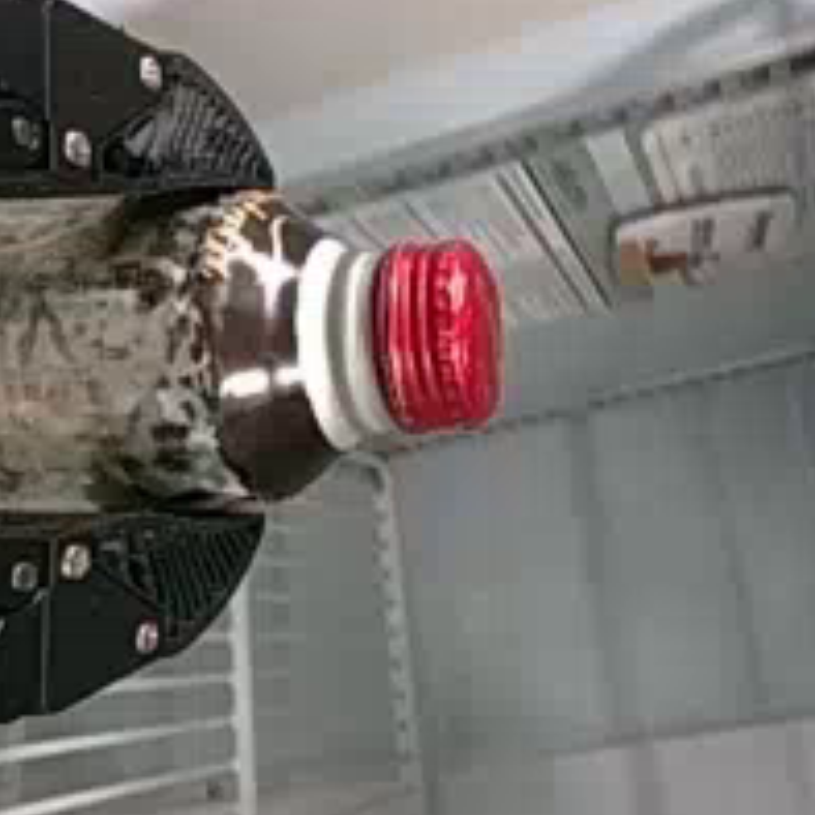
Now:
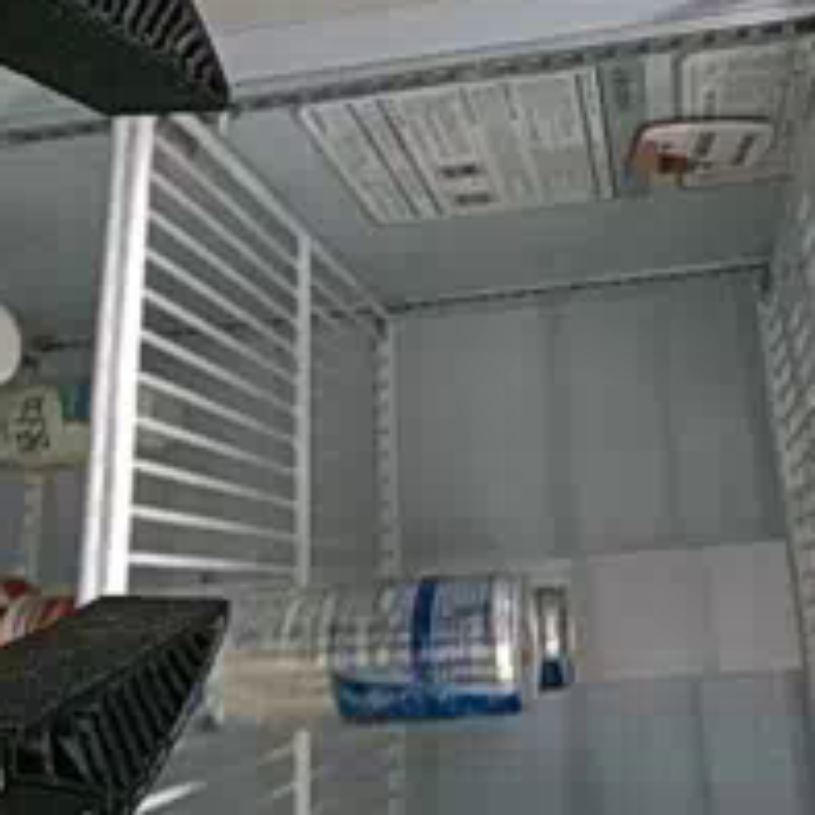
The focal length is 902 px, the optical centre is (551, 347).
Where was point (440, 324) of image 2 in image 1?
[446, 462]
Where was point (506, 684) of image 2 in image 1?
out of view
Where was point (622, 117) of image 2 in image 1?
[583, 216]
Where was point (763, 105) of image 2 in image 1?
[774, 171]
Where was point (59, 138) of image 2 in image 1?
out of view
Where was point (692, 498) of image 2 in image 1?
[774, 654]
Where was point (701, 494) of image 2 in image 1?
[784, 647]
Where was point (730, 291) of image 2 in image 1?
[789, 385]
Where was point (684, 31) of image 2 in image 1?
[630, 96]
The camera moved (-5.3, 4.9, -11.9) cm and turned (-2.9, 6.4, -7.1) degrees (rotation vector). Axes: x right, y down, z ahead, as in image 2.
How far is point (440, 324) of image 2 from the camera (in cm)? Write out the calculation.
In image 1: (446, 462)
Lens distortion: small
Without the rotation = (446, 462) rotated by (2.9, -6.4, 7.1) degrees = (332, 397)
Disparity in x = 332 − 440 = -108 px
Pixels from centre = 332 − 551 = -219 px
Depth = (focal length × move right − pixels from centre × move ahead) / disparity = (902 × (-5.3) − (-219) × (-11.9)) / (-108) = (-4780.6 − 2606.1) / (-108) = -7386.7 / (-108) = 68.4 cm
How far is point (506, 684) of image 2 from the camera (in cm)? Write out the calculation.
In image 1: out of view, so can't triangulate
Estimated depth ≈ 32.4 cm
